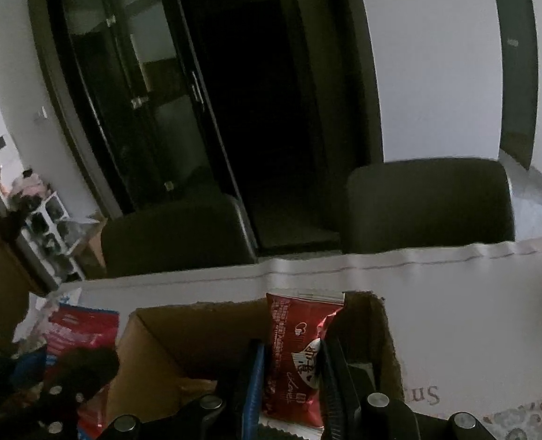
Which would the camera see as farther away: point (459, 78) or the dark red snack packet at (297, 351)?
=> point (459, 78)
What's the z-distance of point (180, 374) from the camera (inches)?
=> 11.9
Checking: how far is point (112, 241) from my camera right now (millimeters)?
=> 594
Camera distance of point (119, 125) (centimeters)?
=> 139.1
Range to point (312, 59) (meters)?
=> 1.192
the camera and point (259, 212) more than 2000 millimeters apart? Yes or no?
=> no
